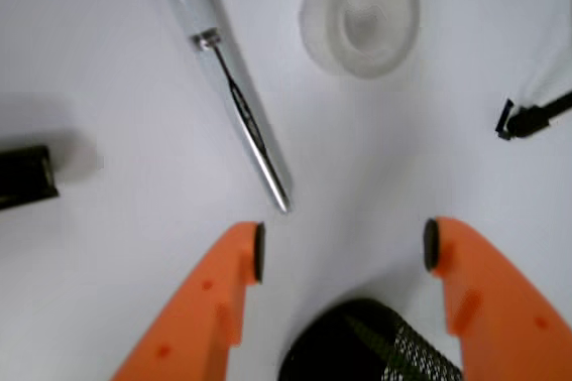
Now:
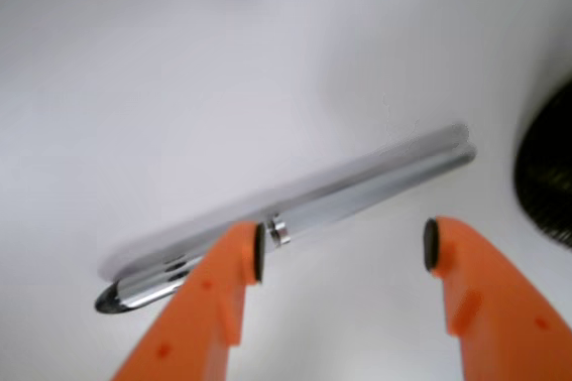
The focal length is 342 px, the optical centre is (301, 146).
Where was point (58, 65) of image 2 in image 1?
out of view
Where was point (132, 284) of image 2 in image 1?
out of view
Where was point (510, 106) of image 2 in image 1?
[280, 335]
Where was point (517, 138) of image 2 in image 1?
[283, 358]
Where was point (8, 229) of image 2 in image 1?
out of view
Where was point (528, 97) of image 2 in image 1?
[294, 329]
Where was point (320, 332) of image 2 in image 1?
out of view
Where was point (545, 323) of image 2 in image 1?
on the gripper
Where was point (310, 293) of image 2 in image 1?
out of view
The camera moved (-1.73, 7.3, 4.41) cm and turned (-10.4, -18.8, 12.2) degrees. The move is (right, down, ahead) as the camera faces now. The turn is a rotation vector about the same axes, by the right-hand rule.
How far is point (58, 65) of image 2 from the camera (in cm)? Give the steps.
Match in image 1: out of view, so can't triangulate
Estimated depth ≈ 9.1 cm
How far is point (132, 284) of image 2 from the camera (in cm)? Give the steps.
Match in image 1: out of view, so can't triangulate
Estimated depth ≈ 11.3 cm
